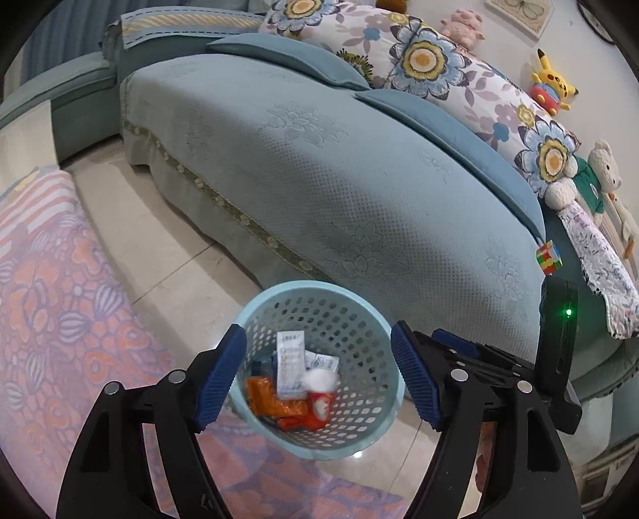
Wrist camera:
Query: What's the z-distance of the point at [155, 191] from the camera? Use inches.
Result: Around 27.4 in
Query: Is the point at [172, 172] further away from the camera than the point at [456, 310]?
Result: Yes
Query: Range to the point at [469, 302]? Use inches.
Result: Around 13.1 in
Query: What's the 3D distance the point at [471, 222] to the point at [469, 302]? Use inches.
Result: Around 5.7 in
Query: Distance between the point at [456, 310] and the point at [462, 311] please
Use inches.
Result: Around 0.4 in
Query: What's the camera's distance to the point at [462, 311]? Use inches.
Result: Around 13.7 in
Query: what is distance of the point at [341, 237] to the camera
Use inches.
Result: Around 15.6 in
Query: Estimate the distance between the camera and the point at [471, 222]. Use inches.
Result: Around 14.7 in
